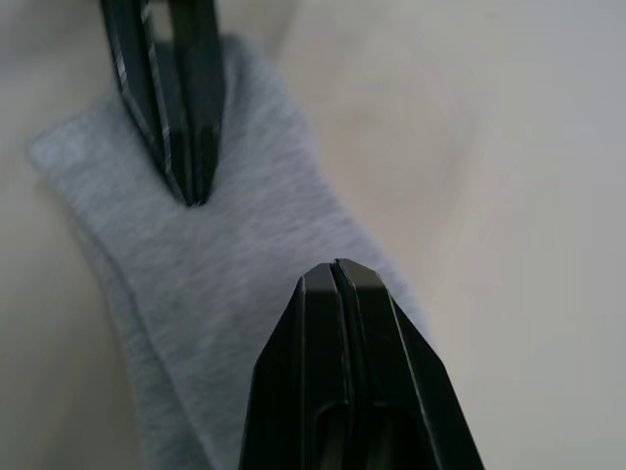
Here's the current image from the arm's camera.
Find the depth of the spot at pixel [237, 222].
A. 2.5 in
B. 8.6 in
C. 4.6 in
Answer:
C. 4.6 in
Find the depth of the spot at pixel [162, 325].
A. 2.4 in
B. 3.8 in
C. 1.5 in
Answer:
B. 3.8 in
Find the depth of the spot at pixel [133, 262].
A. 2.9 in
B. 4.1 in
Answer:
B. 4.1 in
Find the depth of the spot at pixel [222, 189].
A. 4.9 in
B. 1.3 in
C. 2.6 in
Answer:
A. 4.9 in
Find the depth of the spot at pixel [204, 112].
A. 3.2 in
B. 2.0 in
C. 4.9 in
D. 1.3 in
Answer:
C. 4.9 in
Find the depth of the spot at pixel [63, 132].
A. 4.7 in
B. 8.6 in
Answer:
A. 4.7 in
